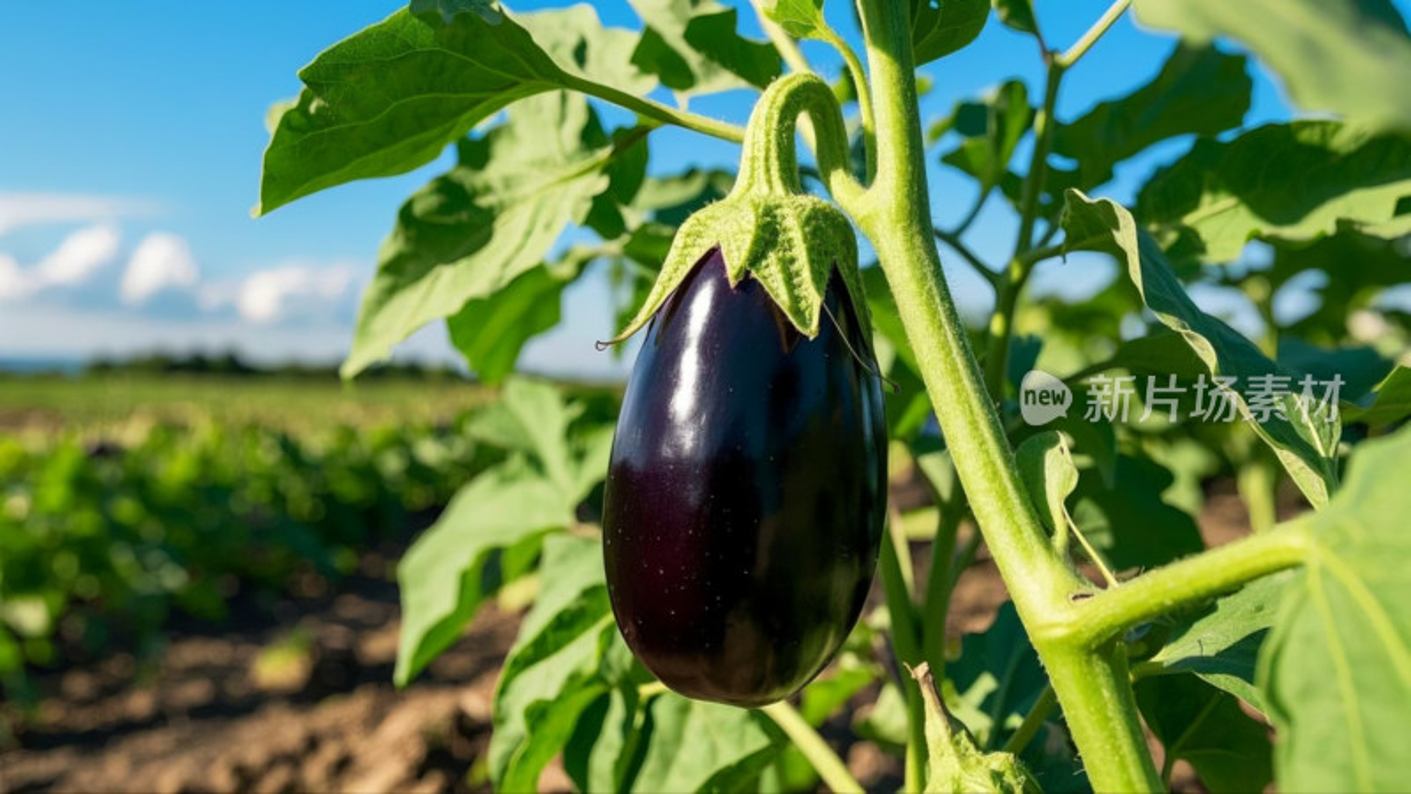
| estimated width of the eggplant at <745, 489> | 9cm |
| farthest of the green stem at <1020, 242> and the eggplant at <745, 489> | The green stem |
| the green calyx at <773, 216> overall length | 12cm |
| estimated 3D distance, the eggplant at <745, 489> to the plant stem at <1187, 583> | 15cm |
